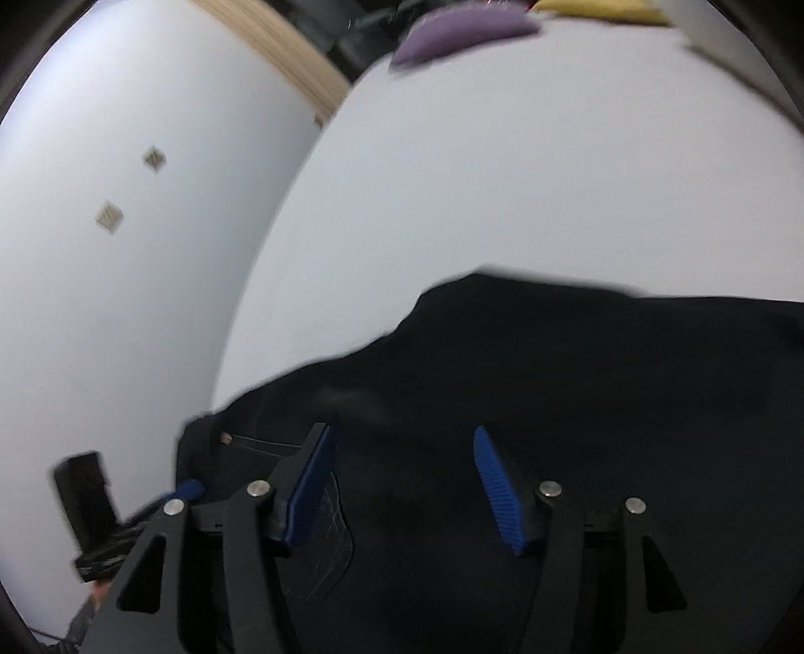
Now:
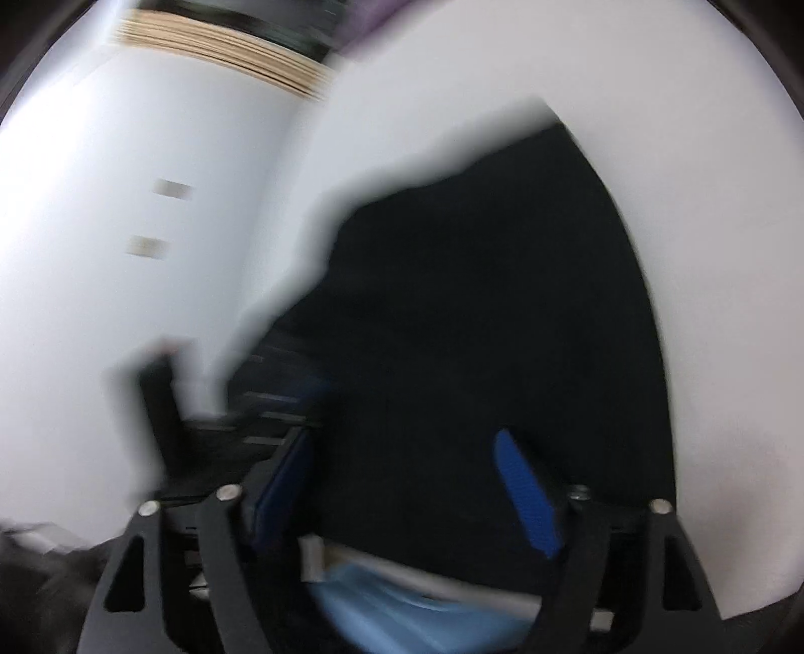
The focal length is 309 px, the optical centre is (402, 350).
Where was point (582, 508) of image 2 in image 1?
on the gripper
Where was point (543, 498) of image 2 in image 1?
on the gripper
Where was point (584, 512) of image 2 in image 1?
on the gripper
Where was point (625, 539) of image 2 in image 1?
on the gripper
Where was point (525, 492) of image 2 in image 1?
on the gripper
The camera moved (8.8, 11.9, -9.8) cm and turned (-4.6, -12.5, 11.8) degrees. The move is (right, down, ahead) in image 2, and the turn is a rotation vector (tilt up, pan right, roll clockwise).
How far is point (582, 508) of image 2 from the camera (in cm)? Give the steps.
Match in image 1: it moves with the camera, so can't triangulate
Depth by eye ≈ 6.2 cm
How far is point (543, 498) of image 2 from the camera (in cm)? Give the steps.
Match in image 1: it moves with the camera, so can't triangulate
Depth by eye ≈ 7.0 cm
